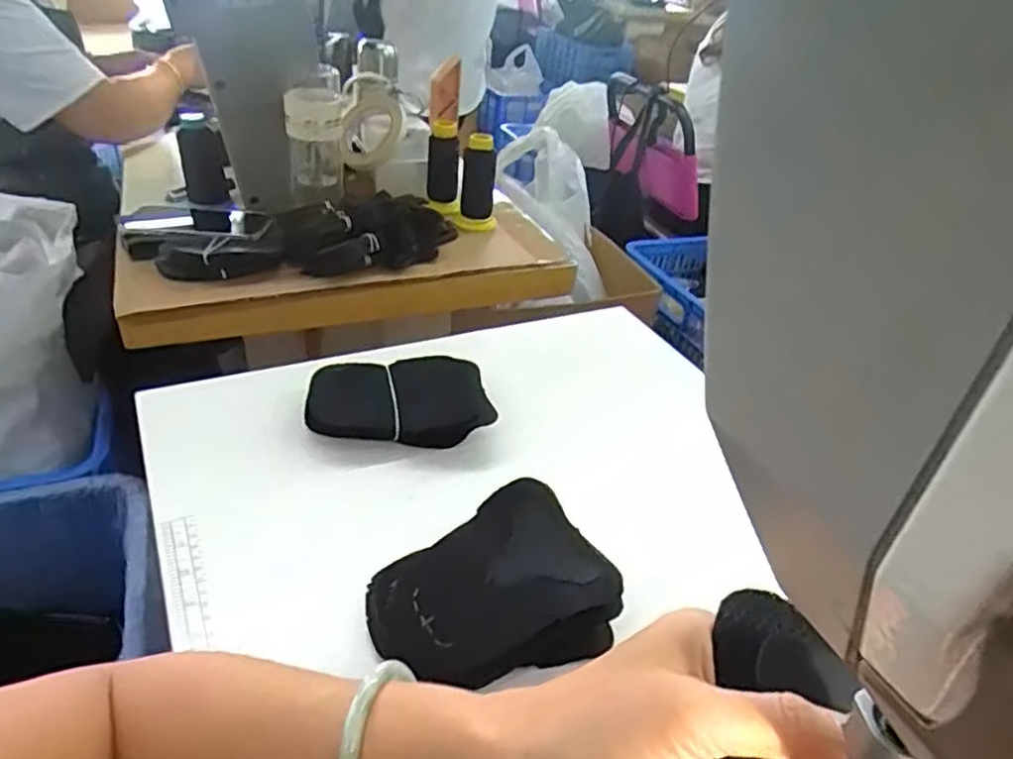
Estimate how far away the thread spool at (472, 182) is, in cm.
89.6
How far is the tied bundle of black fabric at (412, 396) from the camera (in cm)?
59.1
